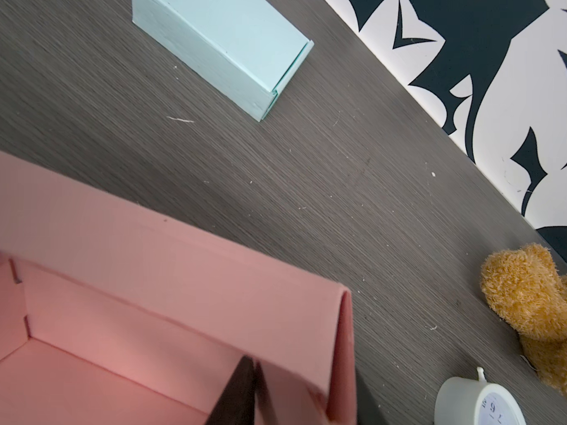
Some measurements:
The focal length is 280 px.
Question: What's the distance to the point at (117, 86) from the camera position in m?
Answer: About 0.248 m.

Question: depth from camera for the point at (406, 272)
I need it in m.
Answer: About 0.322 m.

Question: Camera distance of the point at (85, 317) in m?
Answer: About 0.143 m.

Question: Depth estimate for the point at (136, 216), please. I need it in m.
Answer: About 0.104 m.

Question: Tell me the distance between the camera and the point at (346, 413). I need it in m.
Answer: About 0.068 m.

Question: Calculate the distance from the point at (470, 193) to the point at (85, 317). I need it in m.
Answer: About 0.506 m.

